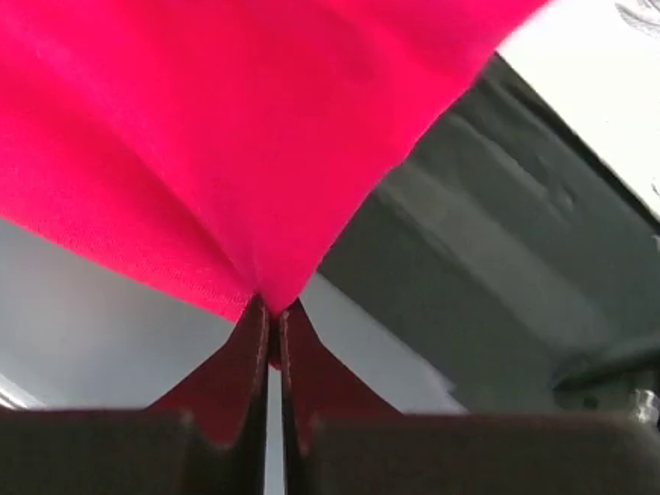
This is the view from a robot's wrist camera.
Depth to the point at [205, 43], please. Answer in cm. 17.6 cm or so.
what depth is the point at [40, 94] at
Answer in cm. I'd estimate 18.1 cm.
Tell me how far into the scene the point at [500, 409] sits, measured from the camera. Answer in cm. Depth: 29.1 cm.
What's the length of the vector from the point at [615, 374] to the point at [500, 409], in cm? Estimated: 5.9 cm.
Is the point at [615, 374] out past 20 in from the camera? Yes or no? No
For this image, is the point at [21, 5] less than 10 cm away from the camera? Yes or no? No
